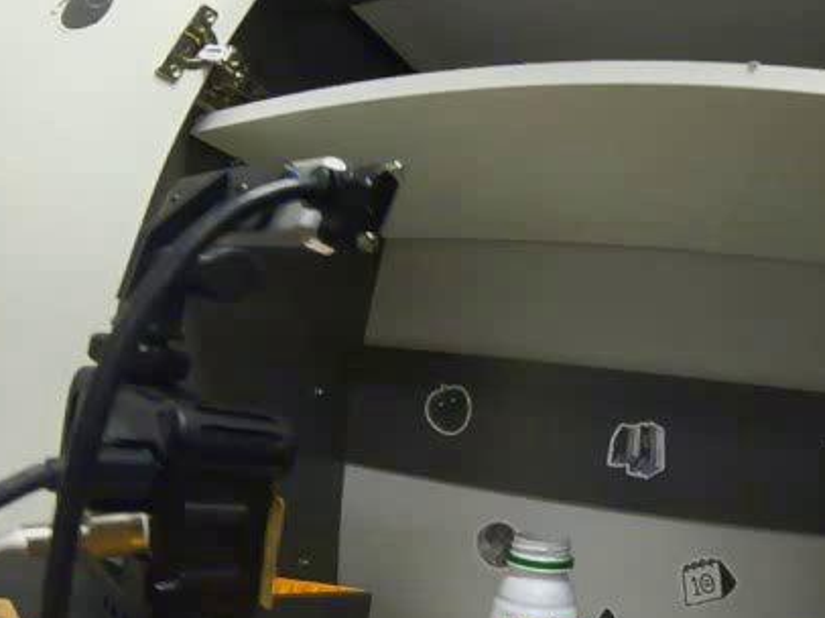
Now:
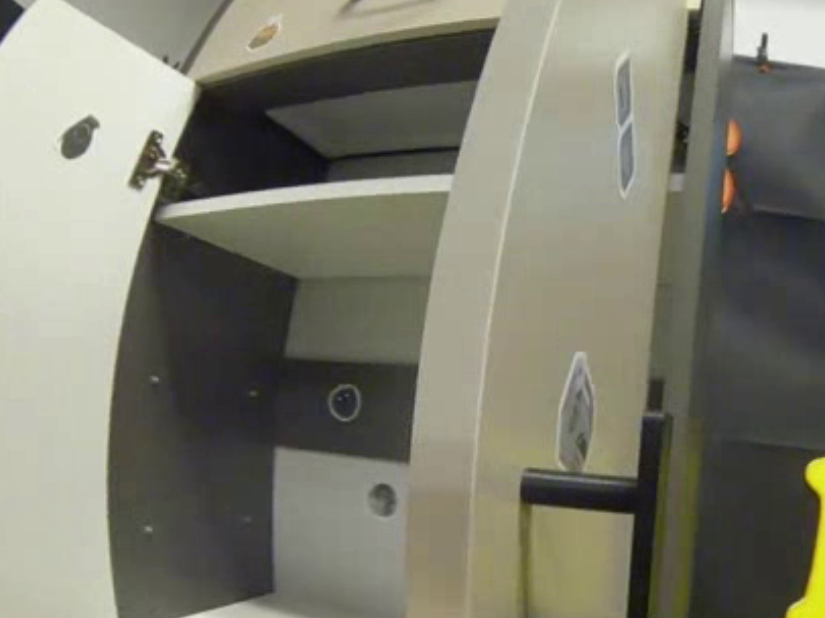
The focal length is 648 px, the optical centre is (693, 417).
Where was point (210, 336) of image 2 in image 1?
[258, 305]
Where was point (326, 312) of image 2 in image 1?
[424, 284]
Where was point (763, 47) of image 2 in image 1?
out of view
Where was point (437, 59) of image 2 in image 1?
out of view
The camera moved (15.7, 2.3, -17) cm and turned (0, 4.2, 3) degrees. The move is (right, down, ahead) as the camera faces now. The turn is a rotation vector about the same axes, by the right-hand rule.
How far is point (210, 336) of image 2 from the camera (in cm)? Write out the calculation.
Match in image 1: (258, 305)
Lens distortion: too large to triangulate
Estimated depth ≈ 52.5 cm
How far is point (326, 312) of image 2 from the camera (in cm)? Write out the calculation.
Match in image 1: (424, 284)
Lens distortion: too large to triangulate
Estimated depth ≈ 65.5 cm
